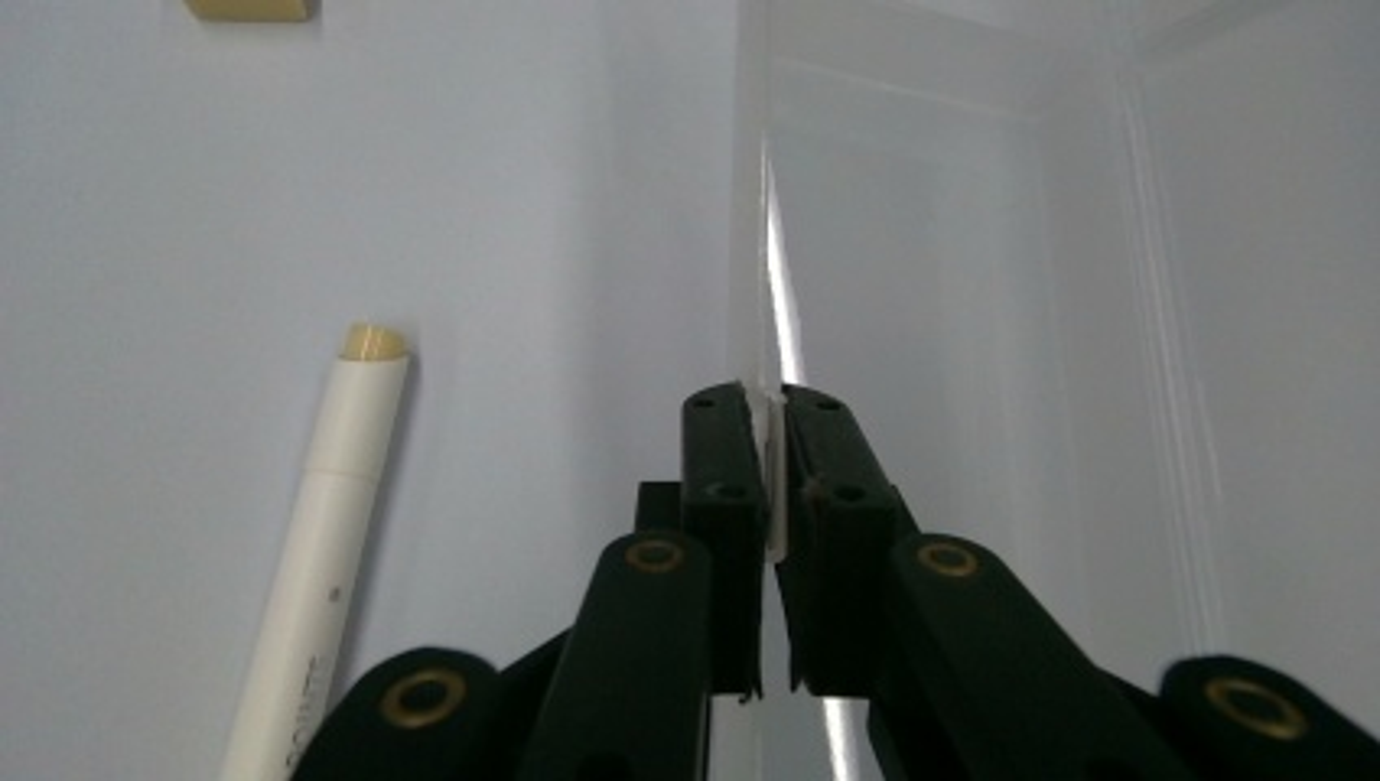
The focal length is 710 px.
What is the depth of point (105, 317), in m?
0.136
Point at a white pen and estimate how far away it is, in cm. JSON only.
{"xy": [317, 564], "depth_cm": 12.2}
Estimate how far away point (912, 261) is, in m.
0.113
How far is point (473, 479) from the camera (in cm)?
14.0
